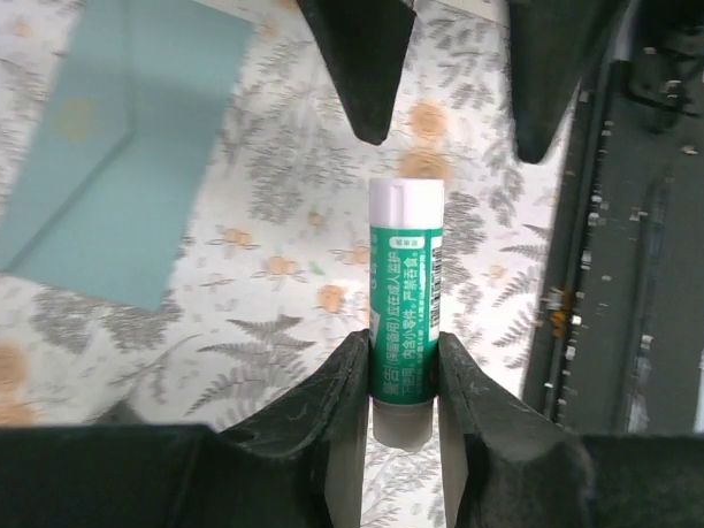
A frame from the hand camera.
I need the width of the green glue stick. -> That'd be about 0.018 m.
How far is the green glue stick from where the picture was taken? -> Depth: 0.127 m.
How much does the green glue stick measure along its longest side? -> About 0.073 m, I think.
